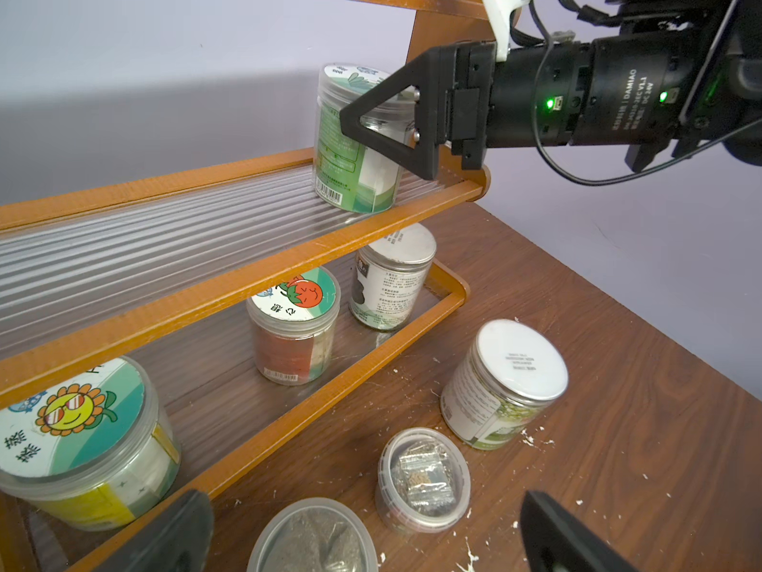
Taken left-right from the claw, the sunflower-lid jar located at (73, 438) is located 16.2 cm to the left.
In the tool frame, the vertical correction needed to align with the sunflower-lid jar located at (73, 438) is 5.3 cm down.
